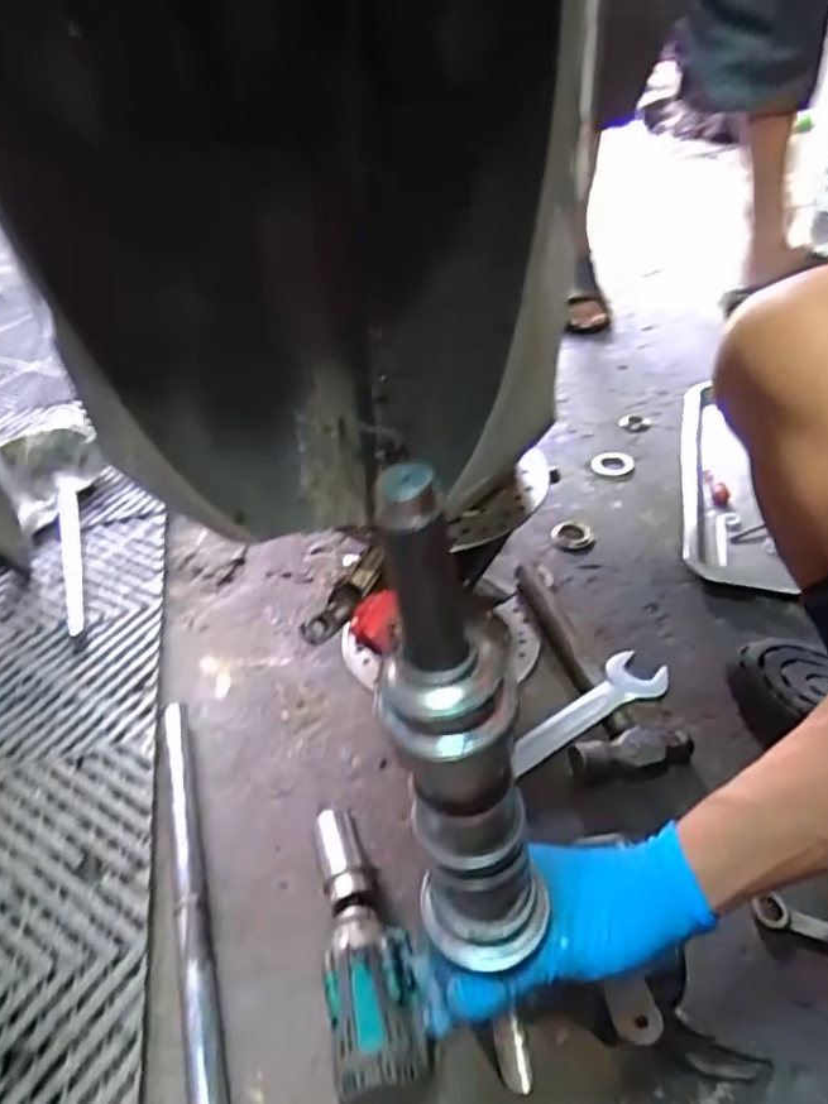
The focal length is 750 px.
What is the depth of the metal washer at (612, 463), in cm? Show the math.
Opposite edges: (589, 466), (634, 464)
Real span ≈ 6.4 cm
Apparent span = √((634 - 589)² + (466 - 464)²) = 45 px
Distance from the camera = focal length · real span / apparent span = 750 · 6.4 / 45 = 106.7 cm
